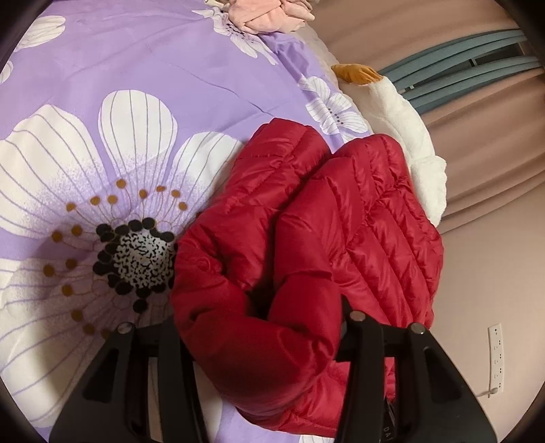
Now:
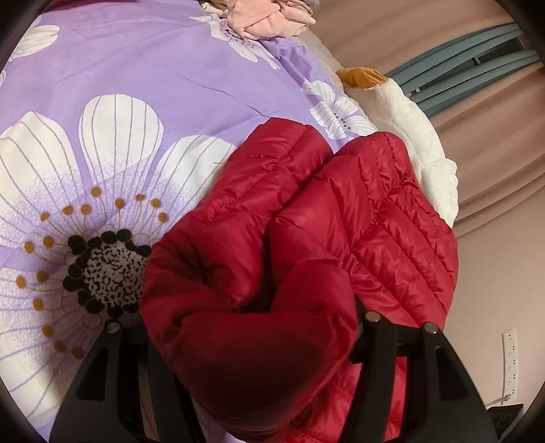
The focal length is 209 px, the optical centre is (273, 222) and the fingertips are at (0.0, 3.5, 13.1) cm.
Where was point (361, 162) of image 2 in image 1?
[355, 164]
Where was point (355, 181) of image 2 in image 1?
[350, 182]
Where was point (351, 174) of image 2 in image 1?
[347, 175]
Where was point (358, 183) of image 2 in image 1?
[352, 184]
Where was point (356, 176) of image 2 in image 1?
[350, 177]
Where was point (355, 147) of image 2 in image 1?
[350, 149]
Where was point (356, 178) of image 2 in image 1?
[351, 179]
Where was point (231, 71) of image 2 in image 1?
[233, 67]
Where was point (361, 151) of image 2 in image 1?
[356, 153]
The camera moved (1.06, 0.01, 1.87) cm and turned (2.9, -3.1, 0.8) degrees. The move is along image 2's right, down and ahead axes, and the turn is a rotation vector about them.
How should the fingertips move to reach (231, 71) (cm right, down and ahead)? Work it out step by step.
Same point in image 1: (233, 67)
Lens distortion: too large to triangulate
Estimated depth ~ 20.9 cm
Right of the camera ~ -5.4 cm
Down from the camera ~ -19.1 cm
From the fingertips = (right, down, depth) - fingertips = (-5.4, -19.1, 20.9) - (0.0, 3.5, 13.1) = (-5.4, -22.6, 7.8) cm
Between the fingers? no
